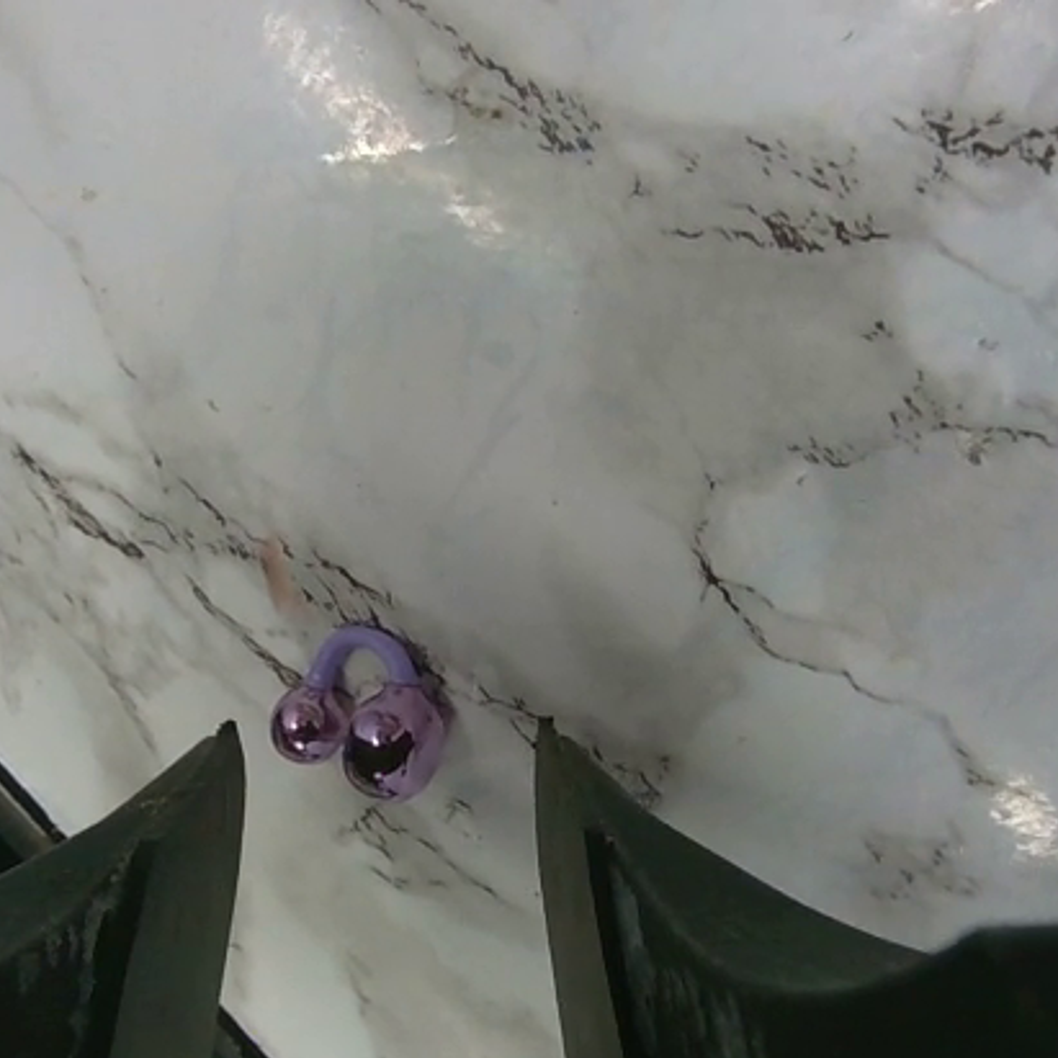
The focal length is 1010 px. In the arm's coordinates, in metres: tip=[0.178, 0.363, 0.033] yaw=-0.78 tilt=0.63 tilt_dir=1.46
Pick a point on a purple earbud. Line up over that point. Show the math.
Purple earbud: at (389, 740)
Where the gripper would land: (409, 734)
Error right in the image ≈ -0.003 m
Error up in the image ≈ -0.001 m
Image right, in the arm's axes = (cos(yaw), sin(yaw)) = (cos(-0.78), sin(-0.78)) = (0.711, -0.703)
Image up, in the arm's axes = (-sin(yaw), cos(yaw)) = (0.703, 0.711)
Move = error right × image right + error up × image up = -0.003 × (0.711, -0.703) + (-0.001) × (0.703, 0.711) = (-0.003, 0.001) m
Goal = tip + move = (0.178, 0.363) + (-0.003, 0.001) = (0.175, 0.364) m
Distance to move = √((-0.003)² + 0.001²) = 0.003 m
Already lined up (within 0.02 m)? 0.003 < 0.02, so yes
